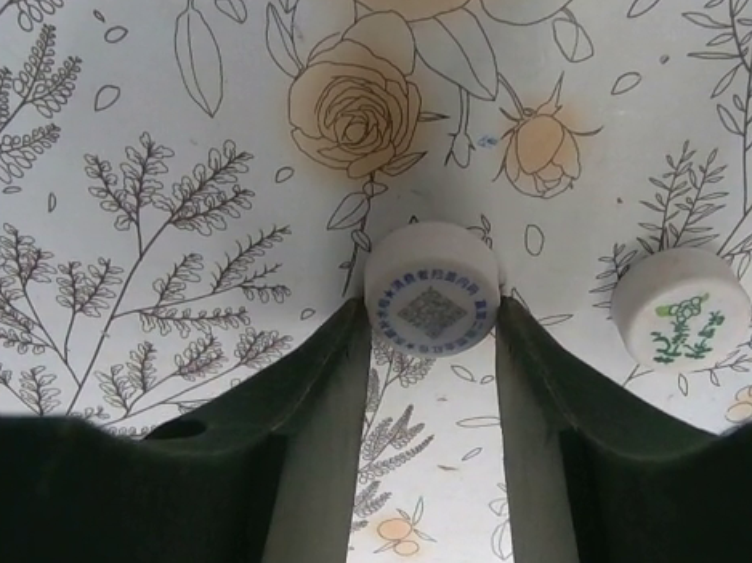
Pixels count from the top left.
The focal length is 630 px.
Operator: How far apart sideways are the gripper tips and the green-printed cap at pixel 680,305, and in what direction in cm?
Robot: 5.5 centimeters to the right
Operator: Determine whether the blue-printed cap at pixel 432,300 is within 2.9 centimeters of the end-effector fingertips.
Robot: Yes
